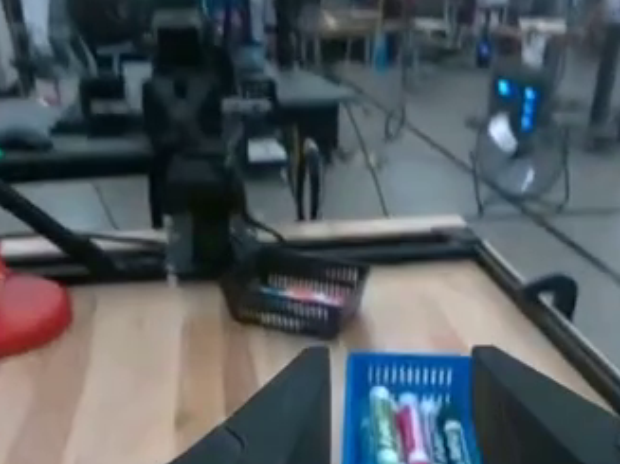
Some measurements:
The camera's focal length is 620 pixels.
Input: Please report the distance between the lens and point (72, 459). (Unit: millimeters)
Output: 504
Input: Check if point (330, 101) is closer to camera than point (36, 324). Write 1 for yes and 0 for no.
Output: 0
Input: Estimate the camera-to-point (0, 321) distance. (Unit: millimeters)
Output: 665
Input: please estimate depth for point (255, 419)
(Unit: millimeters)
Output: 76
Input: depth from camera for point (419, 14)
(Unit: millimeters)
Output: 4413
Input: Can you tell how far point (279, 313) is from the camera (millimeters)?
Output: 680
